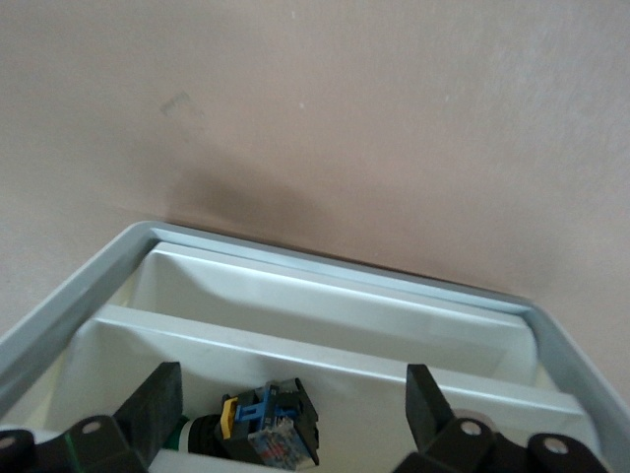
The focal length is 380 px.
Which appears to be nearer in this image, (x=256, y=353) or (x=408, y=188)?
(x=256, y=353)

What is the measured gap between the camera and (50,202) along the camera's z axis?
10.07 inches

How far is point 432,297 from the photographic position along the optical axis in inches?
9.95

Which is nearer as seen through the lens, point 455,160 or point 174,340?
point 174,340

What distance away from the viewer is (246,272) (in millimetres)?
238

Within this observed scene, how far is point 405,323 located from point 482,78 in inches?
5.95

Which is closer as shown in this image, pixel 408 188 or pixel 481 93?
pixel 481 93

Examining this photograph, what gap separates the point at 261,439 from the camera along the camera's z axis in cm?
17.3

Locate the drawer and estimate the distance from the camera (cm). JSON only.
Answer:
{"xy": [325, 295], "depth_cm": 24.3}

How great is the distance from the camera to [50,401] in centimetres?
15.9

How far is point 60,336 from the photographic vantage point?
0.533ft

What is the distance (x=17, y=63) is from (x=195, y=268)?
0.153 m

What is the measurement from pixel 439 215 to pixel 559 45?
0.350 ft

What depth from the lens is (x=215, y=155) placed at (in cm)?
23.3

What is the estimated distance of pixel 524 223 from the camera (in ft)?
0.784

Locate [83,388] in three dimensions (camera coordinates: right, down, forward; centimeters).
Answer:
(-10.8, 6.8, 17.3)

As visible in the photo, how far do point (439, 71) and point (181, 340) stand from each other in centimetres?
19.0

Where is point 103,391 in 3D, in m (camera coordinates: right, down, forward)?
(-0.107, 0.075, 0.188)
